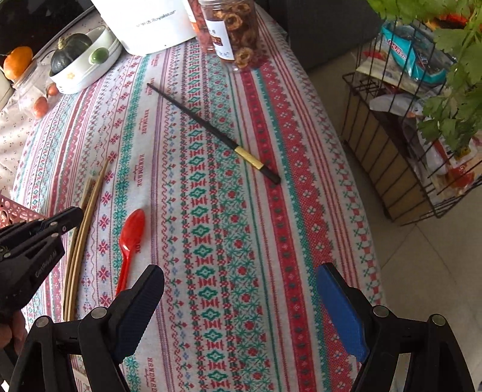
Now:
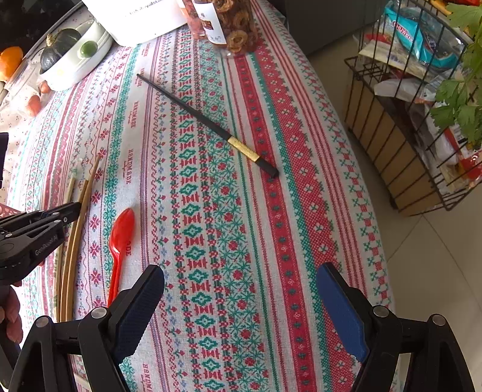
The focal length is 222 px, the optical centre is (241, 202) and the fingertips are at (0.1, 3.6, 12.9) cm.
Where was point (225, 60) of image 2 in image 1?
[232, 75]
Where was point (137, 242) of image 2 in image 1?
[147, 240]
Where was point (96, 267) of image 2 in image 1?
[104, 264]
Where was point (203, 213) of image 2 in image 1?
[211, 215]
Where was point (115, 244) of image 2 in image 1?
[125, 243]
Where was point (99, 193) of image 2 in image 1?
[109, 194]
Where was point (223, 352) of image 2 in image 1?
[228, 342]
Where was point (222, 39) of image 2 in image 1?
[230, 55]
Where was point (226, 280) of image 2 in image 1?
[231, 275]
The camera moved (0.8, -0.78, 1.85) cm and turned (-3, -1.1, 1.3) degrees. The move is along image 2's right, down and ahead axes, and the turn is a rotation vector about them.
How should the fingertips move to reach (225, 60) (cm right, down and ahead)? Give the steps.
Same point in image 1: (232, 75)
Lens distortion: too large to triangulate
Depth ≈ 22.7 cm
Right of the camera ≈ -2.0 cm
Down from the camera ≈ -17.1 cm
From the fingertips = (right, down, depth) - fingertips = (-2.0, -17.1, 22.7) - (0.1, 3.6, 12.9) = (-2.1, -20.7, 9.8) cm
Would closing now pinch that exact spot? no
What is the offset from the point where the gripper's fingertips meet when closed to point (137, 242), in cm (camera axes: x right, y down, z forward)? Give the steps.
Same point in image 1: (147, 240)
Lens distortion: too large to triangulate
Depth ≈ 18.3 cm
Right of the camera ≈ -9.4 cm
Down from the camera ≈ 3.6 cm
From the fingertips = (right, down, depth) - fingertips = (-9.4, 3.6, 18.3) - (0.1, 3.6, 12.9) = (-9.5, 0.0, 5.4) cm
Would closing now pinch that exact spot? no
